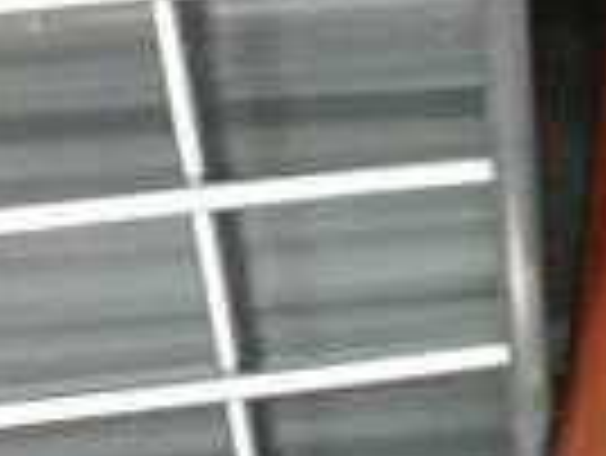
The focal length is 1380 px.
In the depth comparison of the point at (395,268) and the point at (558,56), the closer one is the point at (558,56).
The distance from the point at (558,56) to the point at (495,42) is 3.0 in.
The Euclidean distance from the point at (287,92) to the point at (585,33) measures 2.2 in.
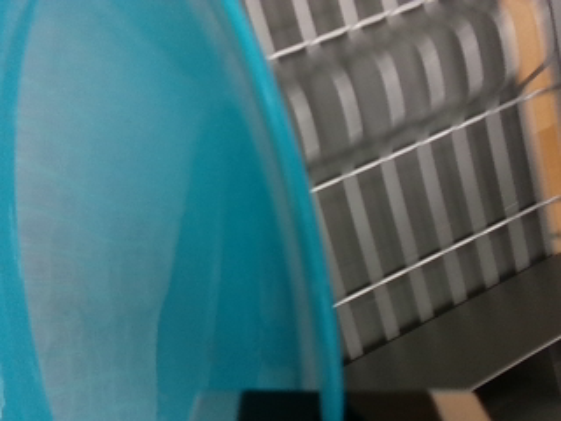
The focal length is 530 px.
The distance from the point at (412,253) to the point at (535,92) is 6.1 in.
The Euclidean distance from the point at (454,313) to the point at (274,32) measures 9.6 in.
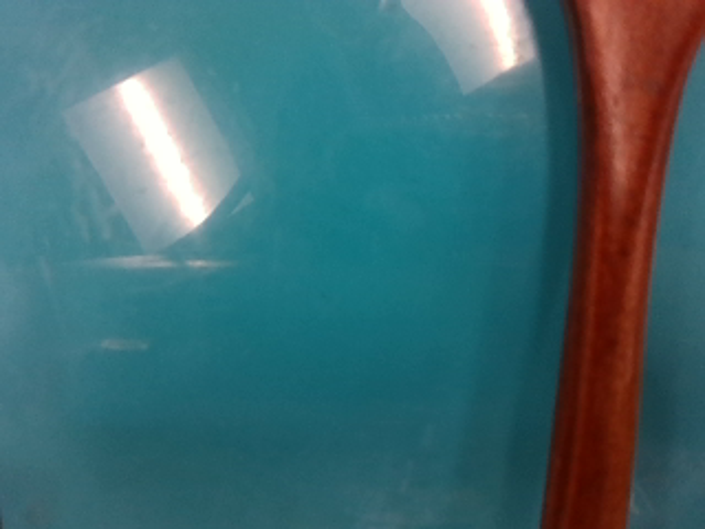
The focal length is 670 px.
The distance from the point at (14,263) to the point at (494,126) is 2.3 in.
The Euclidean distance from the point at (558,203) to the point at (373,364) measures 1.2 in.
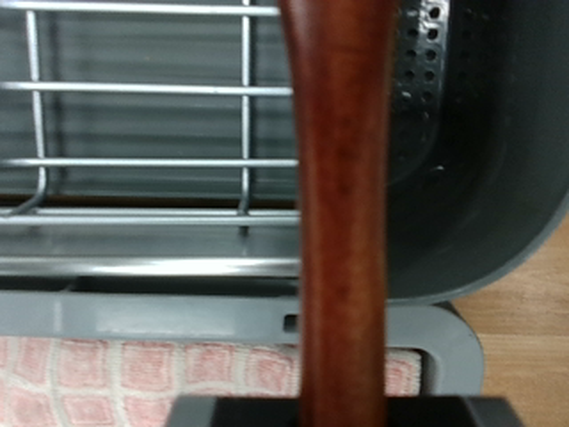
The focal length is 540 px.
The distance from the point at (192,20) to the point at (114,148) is 2.6 in.
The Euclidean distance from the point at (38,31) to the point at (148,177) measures 2.9 in.
